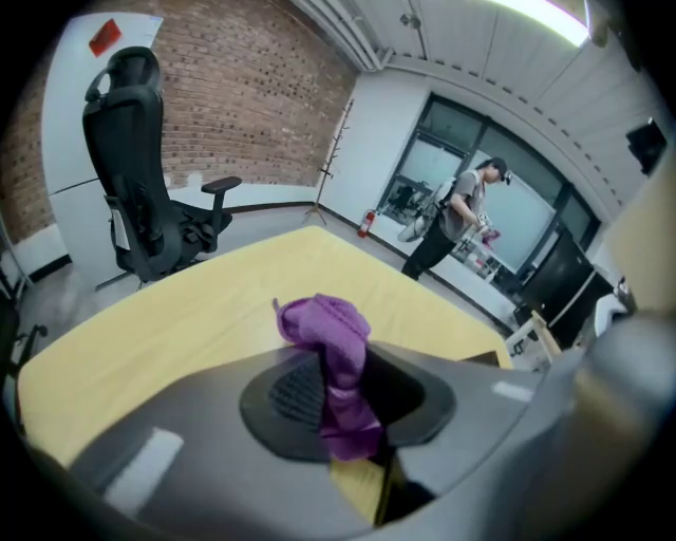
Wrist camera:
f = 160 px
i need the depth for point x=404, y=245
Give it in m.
Roughly 2.41 metres.
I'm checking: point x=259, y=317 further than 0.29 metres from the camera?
No.
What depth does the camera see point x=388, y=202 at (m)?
Its depth is about 2.49 metres.
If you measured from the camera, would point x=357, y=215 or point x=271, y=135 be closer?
Should be point x=271, y=135.
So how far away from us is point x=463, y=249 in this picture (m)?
Depth: 2.11 metres.
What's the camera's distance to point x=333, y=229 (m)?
About 2.31 metres.
